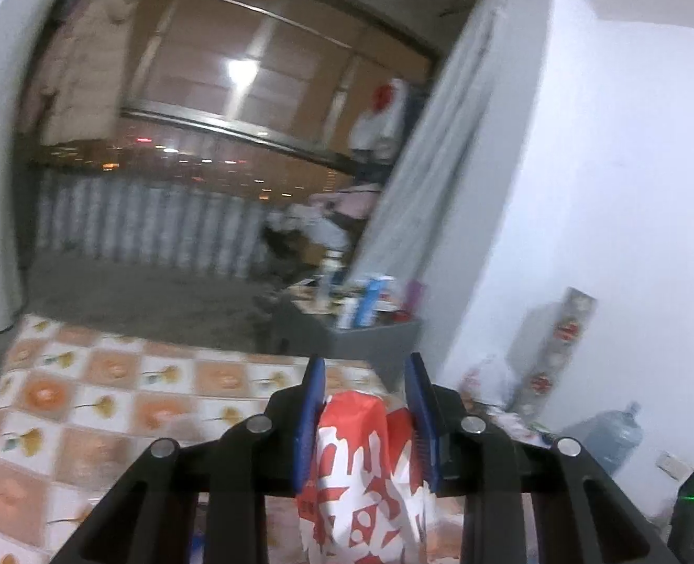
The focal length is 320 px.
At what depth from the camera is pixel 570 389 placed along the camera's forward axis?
126.0 cm

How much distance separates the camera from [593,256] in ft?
4.19

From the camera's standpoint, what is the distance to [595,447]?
0.94 m

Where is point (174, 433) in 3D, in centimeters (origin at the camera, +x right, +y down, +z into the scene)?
(-23.5, 20.3, 35.6)

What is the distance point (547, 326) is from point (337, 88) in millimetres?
2207

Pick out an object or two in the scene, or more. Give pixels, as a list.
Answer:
- tiled table (73, 427)

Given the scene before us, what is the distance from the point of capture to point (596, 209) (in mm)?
1274

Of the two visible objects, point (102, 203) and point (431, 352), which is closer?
point (431, 352)

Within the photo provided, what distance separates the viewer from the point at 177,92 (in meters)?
1.70

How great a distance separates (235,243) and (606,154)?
243.8 centimetres

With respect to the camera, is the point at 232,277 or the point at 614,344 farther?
the point at 232,277

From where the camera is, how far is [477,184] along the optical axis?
131.1 cm

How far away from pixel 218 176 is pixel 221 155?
14.9 centimetres

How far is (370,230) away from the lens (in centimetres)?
147.8

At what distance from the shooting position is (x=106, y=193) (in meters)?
1.65

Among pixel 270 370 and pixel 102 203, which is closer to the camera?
pixel 270 370

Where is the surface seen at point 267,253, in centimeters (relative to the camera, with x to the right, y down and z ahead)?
(-58.8, -21.3, 232.4)

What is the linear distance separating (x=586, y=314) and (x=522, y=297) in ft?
1.22
